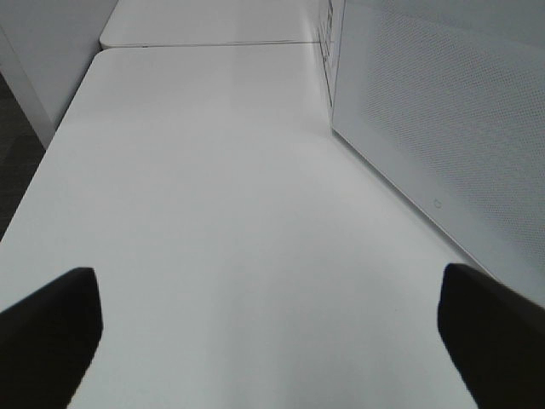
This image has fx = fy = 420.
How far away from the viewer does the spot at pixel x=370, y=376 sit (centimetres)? 31.7
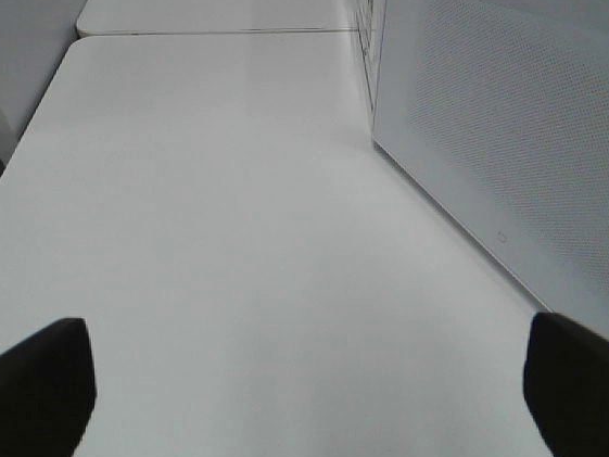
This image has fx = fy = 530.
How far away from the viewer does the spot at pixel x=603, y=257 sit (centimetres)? 31.7
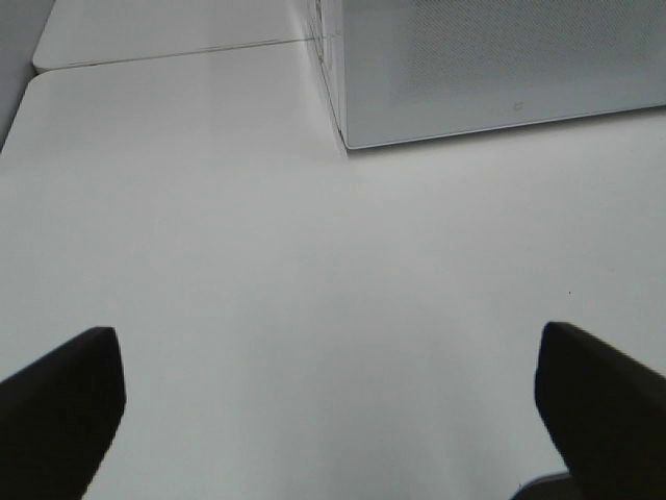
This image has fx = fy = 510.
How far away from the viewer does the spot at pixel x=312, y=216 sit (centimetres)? 45.5
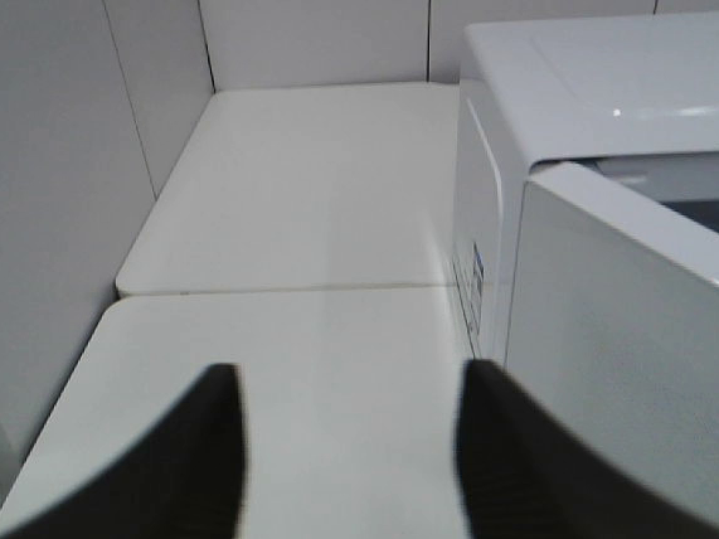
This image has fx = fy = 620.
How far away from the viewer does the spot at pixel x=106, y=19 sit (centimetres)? 66.1
